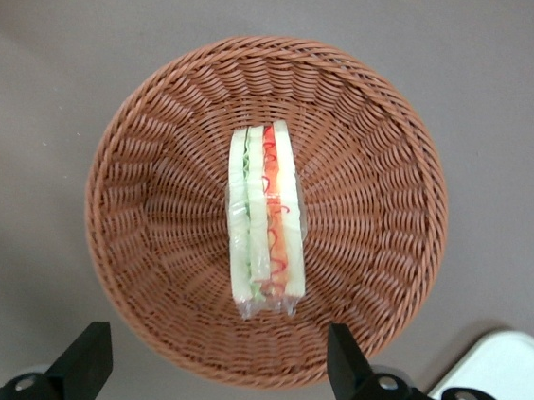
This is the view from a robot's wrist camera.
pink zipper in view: No
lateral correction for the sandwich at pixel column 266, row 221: Right
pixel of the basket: column 163, row 215
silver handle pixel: Not in view
